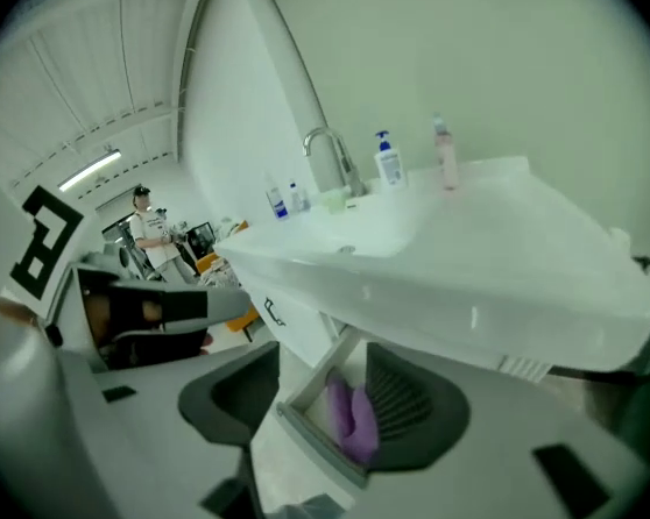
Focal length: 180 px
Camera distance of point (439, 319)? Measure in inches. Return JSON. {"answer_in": 4.0}
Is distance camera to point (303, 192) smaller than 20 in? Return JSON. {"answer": false}
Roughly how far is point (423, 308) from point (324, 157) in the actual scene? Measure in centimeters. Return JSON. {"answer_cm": 85.9}
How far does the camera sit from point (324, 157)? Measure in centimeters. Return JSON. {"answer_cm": 77.9}
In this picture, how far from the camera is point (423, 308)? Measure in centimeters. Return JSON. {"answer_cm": 10.7}
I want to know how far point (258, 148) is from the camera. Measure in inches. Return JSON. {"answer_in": 35.8}
